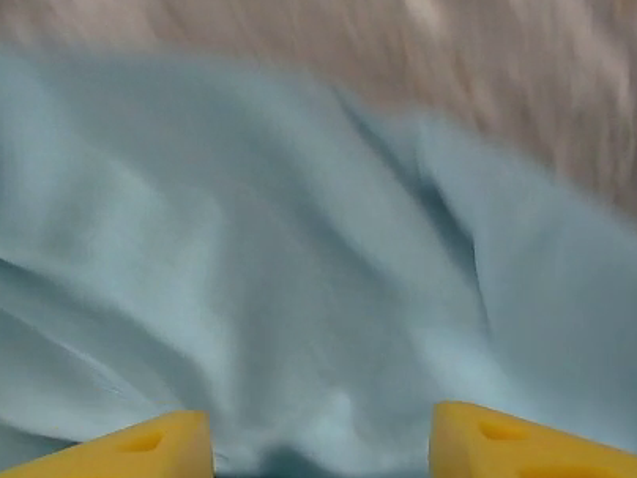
Say whether the surface at (336, 22) sits closer to the lens than the surface at (183, 439) does. Return JSON. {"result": false}
depth of the surface at (565, 67)
(Unit: m) Return JSON. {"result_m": 0.248}
Camera distance of the surface at (473, 425) (m)? Return JSON. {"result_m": 0.084}
What's the distance from my viewpoint to the surface at (582, 98) (m)? Return JSON. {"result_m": 0.243}
Work out how far the surface at (527, 451) is from the camera's viewpoint. (Unit: m) Return JSON. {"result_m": 0.076}
Can you measure the surface at (473, 425) to the surface at (336, 22) (m)? Return JSON. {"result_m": 0.240}
Judge whether the surface at (312, 235) lies more than 0.1 metres away from the camera. Return JSON. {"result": true}
